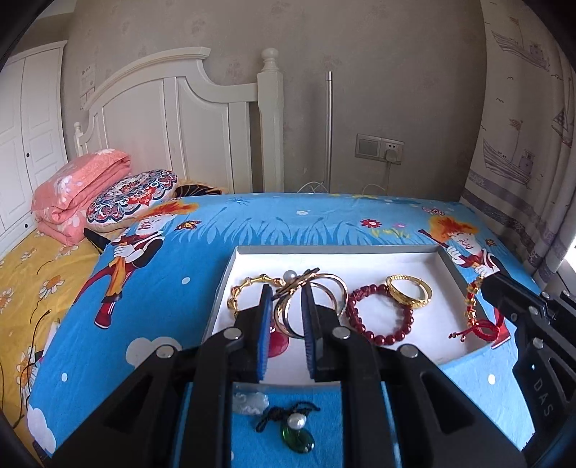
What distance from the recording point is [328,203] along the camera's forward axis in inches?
17.20

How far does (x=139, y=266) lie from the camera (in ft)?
0.926

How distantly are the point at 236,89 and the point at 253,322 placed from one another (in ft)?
2.618

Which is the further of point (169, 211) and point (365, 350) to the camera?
point (169, 211)

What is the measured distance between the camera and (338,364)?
0.208ft

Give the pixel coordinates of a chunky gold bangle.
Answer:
(410, 292)

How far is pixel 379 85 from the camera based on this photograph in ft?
1.865

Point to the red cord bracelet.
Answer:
(481, 329)

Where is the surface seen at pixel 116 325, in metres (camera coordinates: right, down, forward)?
(-0.206, 0.107, 0.193)

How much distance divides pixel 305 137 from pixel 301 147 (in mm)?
40

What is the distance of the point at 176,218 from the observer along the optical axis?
1.261ft

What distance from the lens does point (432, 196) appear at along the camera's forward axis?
719mm

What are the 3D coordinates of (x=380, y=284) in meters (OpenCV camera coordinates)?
(0.109, 0.055, 0.239)

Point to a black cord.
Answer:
(276, 413)

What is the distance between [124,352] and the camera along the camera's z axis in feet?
0.549

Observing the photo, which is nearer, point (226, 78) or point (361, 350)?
point (361, 350)

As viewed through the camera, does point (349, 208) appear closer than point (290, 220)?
No

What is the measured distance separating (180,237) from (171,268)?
0.075 meters

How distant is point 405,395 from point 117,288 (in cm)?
34.0

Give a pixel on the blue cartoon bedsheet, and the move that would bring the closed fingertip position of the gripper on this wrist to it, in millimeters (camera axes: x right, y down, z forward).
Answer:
(179, 288), offset (-135, 30, 122)

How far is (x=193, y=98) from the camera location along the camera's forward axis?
0.685m
